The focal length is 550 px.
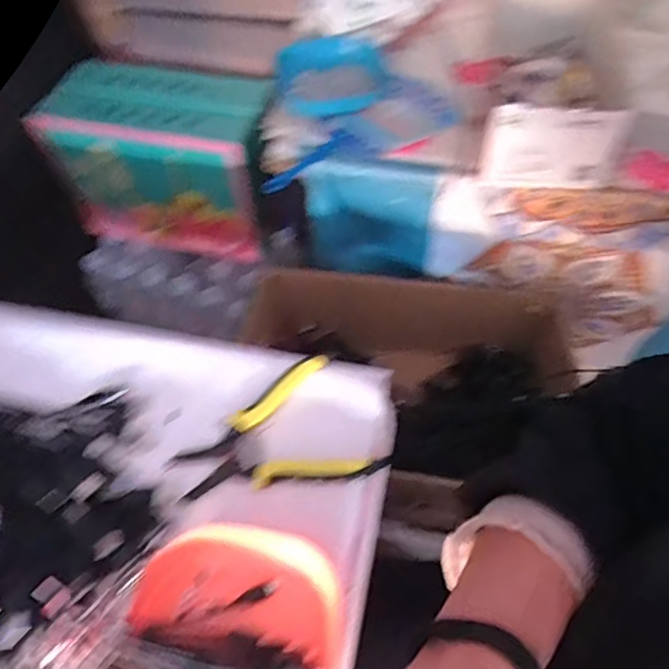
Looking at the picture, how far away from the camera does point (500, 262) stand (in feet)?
2.280

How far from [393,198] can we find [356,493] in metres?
0.354

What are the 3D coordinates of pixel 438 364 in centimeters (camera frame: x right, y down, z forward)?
(16.0, 4.6, 84.5)

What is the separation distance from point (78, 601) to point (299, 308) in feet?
1.680

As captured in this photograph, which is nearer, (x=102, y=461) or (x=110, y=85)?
(x=102, y=461)

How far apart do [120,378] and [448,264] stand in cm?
43.1

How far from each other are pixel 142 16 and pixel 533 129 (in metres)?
0.630

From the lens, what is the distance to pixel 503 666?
0.715 ft

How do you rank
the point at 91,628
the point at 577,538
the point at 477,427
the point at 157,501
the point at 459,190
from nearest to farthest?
the point at 577,538 < the point at 91,628 < the point at 157,501 < the point at 459,190 < the point at 477,427

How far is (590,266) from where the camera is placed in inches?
26.49

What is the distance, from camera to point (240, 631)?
37.7 centimetres

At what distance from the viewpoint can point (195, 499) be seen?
43.3 cm

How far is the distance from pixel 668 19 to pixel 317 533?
818 millimetres

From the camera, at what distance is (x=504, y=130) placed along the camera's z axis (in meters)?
0.526

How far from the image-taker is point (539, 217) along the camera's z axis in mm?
615

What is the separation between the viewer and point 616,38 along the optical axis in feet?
2.270

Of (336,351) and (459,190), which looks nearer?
(459,190)

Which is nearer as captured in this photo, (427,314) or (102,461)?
(102,461)

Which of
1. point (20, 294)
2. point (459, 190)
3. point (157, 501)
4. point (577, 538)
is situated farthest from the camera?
point (20, 294)

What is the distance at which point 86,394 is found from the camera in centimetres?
48.6

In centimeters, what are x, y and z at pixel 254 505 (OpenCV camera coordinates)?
(-6.2, 13.2, 42.3)

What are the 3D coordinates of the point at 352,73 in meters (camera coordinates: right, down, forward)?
(0.023, -0.331, 0.693)

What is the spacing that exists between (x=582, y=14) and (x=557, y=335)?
40.4 cm
